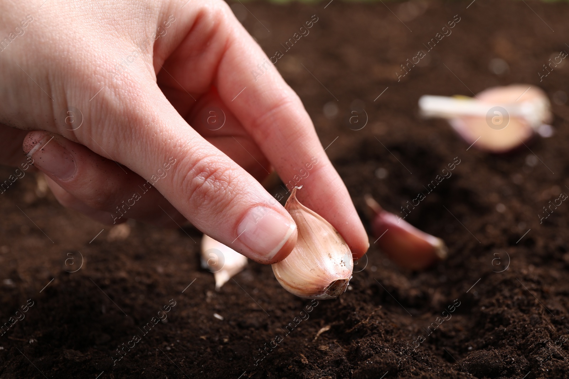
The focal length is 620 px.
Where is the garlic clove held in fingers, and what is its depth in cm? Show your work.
Pixel: (314, 256)
Opposite edges: (298, 187), (323, 298)
Size in pixels = sqrt((323 - 298)^2 + (298 - 187)^2) = 114 px
Real size ≈ 3.0 cm
Distance = focal length * real size / size in pixels = 620 * 3.0 / 114 = 16.3 cm
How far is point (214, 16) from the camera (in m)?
0.18
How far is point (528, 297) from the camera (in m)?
0.18
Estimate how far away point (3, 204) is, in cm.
23.7
